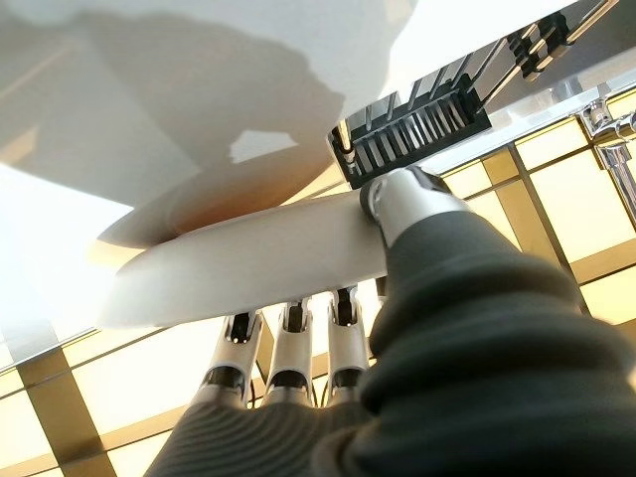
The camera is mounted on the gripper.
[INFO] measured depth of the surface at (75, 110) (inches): 3.0
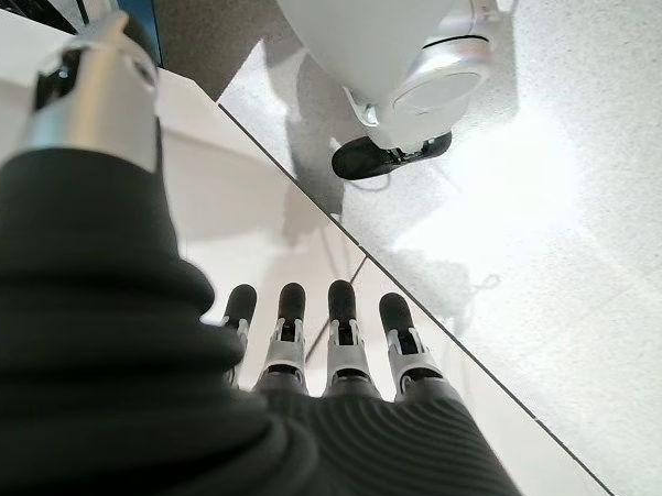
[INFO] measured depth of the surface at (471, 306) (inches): 22.7
